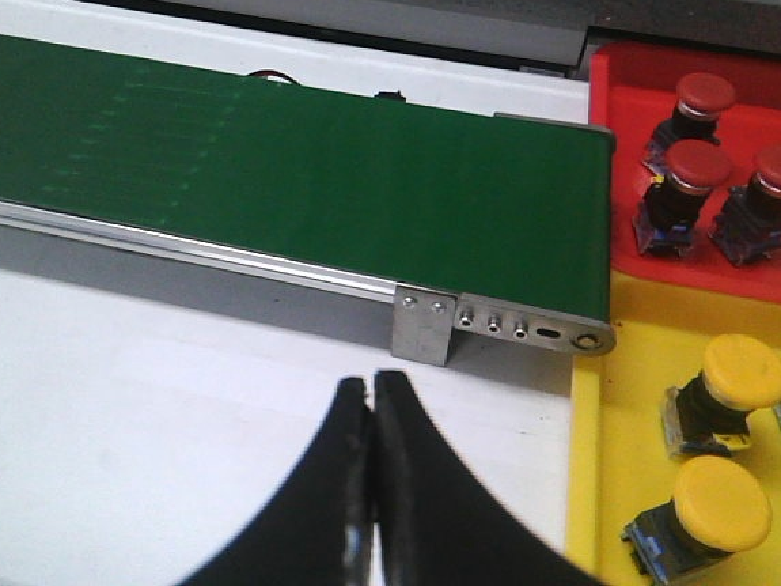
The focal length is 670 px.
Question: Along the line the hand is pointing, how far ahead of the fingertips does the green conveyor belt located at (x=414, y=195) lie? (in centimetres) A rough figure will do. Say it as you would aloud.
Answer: twenty-eight centimetres

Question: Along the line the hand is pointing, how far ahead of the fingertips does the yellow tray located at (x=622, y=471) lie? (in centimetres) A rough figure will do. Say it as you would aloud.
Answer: twenty centimetres

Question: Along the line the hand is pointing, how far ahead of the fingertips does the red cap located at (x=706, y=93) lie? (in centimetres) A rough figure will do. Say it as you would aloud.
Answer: thirty-five centimetres

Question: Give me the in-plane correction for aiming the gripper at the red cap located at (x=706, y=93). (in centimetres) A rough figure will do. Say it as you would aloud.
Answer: right: twenty-two centimetres, up: one centimetre

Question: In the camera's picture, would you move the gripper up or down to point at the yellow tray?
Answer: down

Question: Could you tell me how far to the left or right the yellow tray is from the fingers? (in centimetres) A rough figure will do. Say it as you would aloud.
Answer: right: thirteen centimetres

